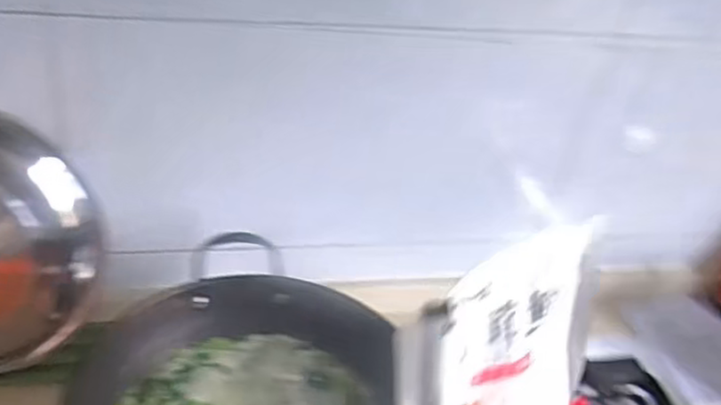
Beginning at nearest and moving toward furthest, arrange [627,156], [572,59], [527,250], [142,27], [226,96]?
[527,250] → [142,27] → [226,96] → [572,59] → [627,156]

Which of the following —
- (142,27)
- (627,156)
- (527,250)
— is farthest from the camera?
(627,156)

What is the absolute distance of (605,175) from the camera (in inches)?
37.20

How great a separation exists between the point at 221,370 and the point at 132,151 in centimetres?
25.1

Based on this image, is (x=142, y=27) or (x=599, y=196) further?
(x=599, y=196)

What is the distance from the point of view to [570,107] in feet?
2.856

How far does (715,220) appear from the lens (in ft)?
3.410

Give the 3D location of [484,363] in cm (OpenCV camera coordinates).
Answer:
(6.1, 8.1, 36.2)

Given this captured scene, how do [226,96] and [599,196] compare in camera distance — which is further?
[599,196]

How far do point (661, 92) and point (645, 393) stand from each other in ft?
1.240

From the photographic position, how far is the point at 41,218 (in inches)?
30.38

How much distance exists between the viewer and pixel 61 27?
2.141 ft

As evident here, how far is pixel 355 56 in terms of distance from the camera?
2.561 ft

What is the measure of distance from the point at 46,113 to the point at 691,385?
87.5 centimetres

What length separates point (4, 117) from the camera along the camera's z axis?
27.98 inches

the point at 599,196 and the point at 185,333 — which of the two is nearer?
the point at 185,333

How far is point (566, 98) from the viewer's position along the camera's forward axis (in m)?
0.862

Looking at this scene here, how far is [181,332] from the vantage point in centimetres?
75.6

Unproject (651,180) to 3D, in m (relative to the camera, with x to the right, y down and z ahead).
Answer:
(0.378, -0.028, 0.969)

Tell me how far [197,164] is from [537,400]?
1.629ft

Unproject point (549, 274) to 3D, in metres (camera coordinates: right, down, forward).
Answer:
(0.094, 0.037, 0.367)

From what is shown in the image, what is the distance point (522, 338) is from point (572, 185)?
1.978ft

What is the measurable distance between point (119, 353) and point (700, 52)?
0.729 metres
